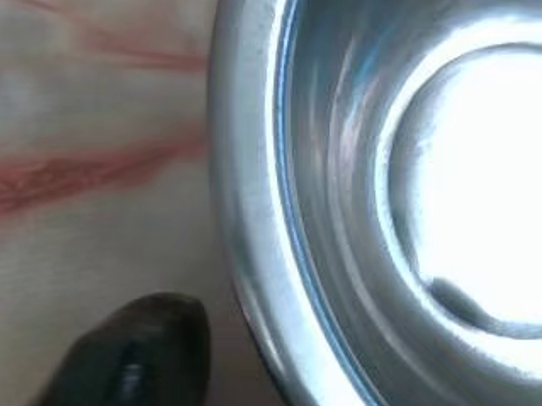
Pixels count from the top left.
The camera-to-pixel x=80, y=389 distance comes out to 6.7 centimetres.
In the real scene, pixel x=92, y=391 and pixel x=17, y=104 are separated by 8.1 centimetres, point to point.
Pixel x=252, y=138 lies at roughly 7.5 centimetres from the camera.
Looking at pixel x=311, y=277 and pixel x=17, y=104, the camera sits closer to pixel x=311, y=277.
